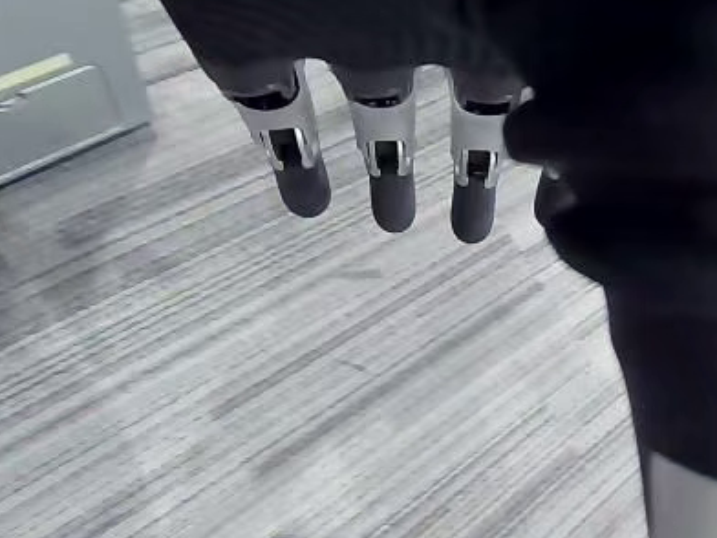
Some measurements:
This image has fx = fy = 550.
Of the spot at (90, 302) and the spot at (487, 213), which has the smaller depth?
the spot at (487, 213)
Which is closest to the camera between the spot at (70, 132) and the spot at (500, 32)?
the spot at (500, 32)
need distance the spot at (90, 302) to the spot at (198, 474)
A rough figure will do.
approximately 20 centimetres
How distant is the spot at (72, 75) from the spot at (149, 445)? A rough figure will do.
approximately 34 centimetres
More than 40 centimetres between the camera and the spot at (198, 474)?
yes
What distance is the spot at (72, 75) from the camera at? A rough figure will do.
approximately 53 centimetres
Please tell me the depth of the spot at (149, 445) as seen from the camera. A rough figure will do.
approximately 58 centimetres
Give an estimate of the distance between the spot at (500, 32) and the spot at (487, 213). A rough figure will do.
approximately 13 centimetres
